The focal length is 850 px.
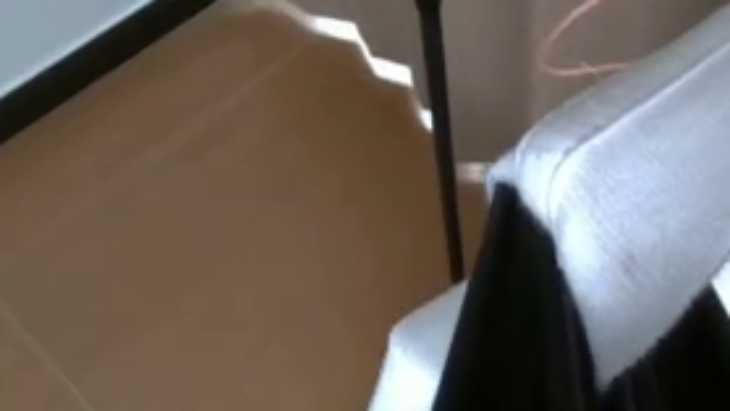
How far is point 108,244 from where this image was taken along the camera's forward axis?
5.759 feet

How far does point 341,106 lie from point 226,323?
1.831 feet

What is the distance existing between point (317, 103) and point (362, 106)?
100 millimetres

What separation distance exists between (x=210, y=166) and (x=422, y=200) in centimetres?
46.0

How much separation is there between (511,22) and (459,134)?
41.6cm

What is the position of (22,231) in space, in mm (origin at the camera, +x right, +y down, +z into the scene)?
(-665, 53, 1805)

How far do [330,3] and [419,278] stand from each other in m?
0.607

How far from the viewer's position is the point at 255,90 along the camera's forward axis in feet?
6.437

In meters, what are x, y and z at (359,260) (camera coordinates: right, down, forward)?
(-0.005, 0.105, 1.642)

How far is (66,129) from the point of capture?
195.9 cm

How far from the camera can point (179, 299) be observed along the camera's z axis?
1.655m

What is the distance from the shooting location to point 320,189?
176.2 centimetres

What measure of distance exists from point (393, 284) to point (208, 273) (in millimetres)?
359

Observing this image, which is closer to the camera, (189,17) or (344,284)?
(344,284)

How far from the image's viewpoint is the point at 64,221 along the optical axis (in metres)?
1.807

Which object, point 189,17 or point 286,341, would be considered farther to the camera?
point 189,17

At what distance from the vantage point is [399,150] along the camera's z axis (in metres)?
1.792

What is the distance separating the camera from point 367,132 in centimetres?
183.7

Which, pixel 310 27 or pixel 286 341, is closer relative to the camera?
pixel 286 341

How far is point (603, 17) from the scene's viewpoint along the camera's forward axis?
3.543 feet

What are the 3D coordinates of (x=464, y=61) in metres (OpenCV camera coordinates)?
(0.172, -0.245, 1.441)
